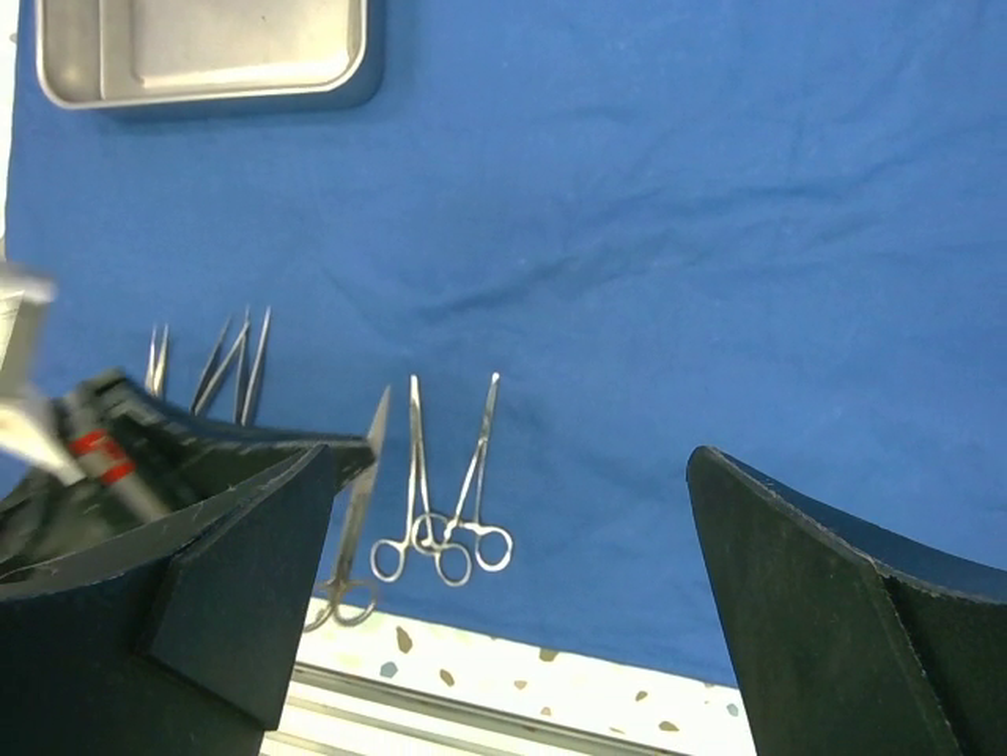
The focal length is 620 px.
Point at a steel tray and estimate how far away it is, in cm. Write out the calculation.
Location: (106, 54)
Edge pixels: (36, 54), (381, 54)
Apparent span = 381 - 36 = 345 px
True span ≈ 23.6 cm
Distance = focal length · true span / apparent span = 620 · 23.6 / 345 = 42.4 cm
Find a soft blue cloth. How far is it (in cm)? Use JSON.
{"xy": [708, 221], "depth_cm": 36.9}
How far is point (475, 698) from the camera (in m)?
0.419
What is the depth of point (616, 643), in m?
0.392
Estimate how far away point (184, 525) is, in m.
0.095
